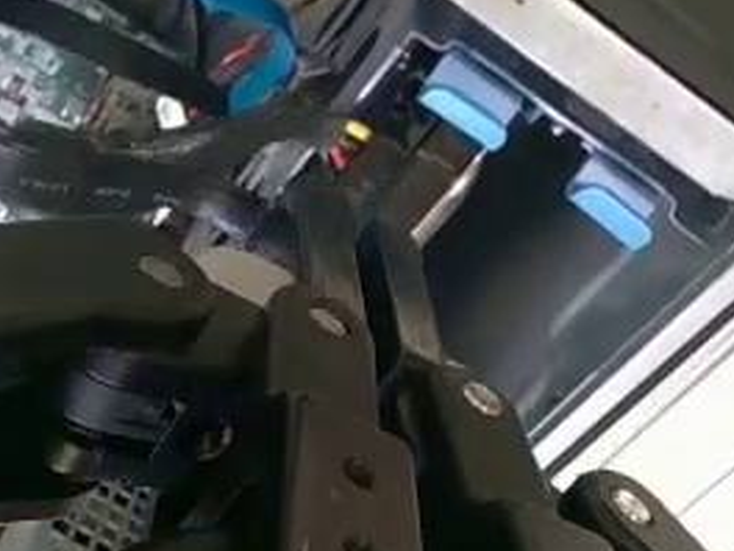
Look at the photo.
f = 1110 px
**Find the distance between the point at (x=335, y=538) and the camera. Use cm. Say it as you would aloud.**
eight centimetres

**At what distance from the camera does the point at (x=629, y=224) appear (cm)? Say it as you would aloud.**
twenty centimetres

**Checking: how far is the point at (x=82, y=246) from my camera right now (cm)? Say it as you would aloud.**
eleven centimetres

